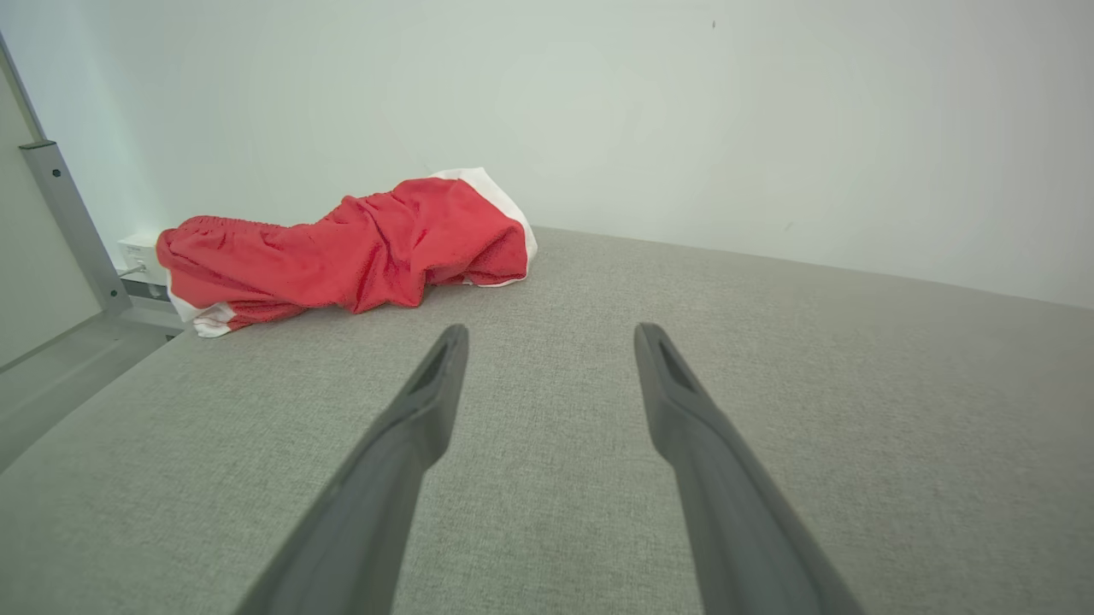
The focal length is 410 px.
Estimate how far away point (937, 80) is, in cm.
49.9
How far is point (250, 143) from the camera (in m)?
0.678
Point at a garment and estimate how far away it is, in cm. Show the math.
Location: (350, 248)
Edge pixels: (168, 286), (528, 220)
Span in the image = √((528 − 168)² + (286 − 220)²) = 366 px
Actual span ≈ 26.1 cm
Depth = focal length × actual span / span in the image = 410 × 26.1 / 366 = 29.2 cm
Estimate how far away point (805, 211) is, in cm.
60.4
